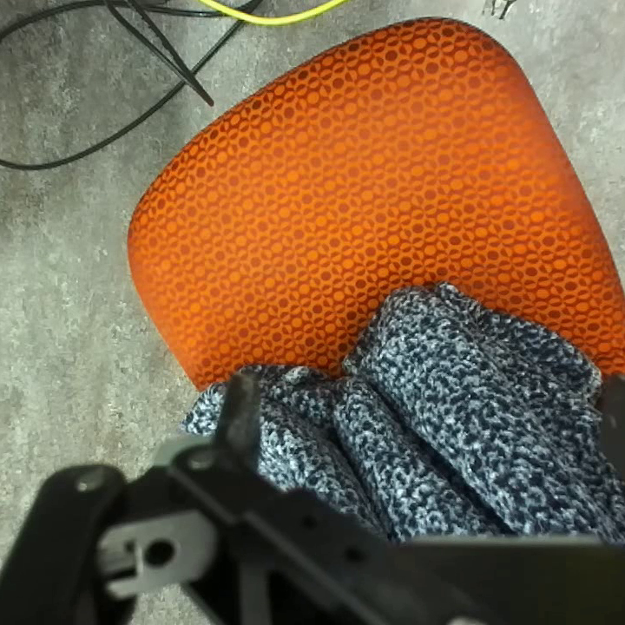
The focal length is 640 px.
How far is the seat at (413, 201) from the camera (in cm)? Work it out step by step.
Actual size ≈ 51.7 cm
Edges: (137, 206), (586, 198)
Apparent size = √((586 − 137)² + (206 − 198)²) = 449 px
Distance from the camera = focal length × actual size ÷ apparent size = 640 × 51.7 ÷ 449 = 73.7 cm
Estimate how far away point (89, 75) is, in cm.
121.6
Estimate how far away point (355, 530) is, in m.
0.090
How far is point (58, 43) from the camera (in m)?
1.203
